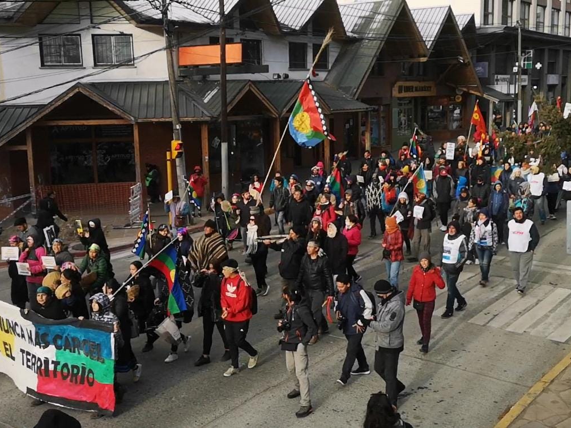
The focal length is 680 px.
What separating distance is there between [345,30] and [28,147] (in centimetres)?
1654

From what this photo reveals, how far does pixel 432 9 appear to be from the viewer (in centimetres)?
3609

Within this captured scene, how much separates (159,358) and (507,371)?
190 inches

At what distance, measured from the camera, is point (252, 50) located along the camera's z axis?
88.9 ft

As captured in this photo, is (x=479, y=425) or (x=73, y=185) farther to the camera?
(x=73, y=185)

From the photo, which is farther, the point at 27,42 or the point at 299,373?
the point at 27,42

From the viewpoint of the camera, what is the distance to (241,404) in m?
8.28

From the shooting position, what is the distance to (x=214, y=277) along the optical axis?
9.31 meters

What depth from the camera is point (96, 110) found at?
76.7 feet

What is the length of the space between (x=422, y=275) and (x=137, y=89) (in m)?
16.0

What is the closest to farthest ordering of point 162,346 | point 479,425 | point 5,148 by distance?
point 479,425 → point 162,346 → point 5,148

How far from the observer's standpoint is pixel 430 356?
31.9 feet

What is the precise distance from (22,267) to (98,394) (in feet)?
11.4

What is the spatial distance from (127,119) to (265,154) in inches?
304

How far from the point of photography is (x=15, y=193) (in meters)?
22.7

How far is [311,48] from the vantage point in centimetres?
3031

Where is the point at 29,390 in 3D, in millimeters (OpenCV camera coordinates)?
(-3210, 2222, 8516)

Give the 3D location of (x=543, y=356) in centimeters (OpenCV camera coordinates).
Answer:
(364, 201, 973)

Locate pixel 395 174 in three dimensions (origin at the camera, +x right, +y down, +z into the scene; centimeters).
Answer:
(279, -100, 1752)

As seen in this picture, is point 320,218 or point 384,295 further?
point 320,218

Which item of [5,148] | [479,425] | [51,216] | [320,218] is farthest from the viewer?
[5,148]

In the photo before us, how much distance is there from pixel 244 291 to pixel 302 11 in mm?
22475

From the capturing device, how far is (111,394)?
26.0 ft
